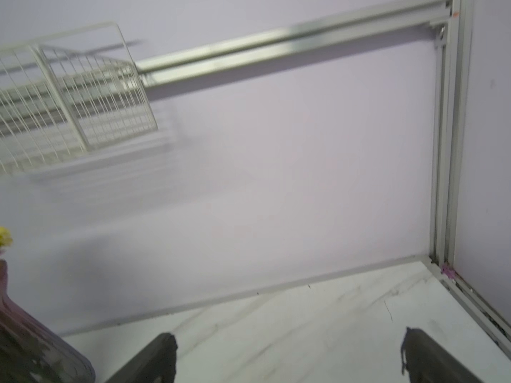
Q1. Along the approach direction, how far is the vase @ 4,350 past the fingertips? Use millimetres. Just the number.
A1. 118

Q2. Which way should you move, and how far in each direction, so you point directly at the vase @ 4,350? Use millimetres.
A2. 336 left and 181 down

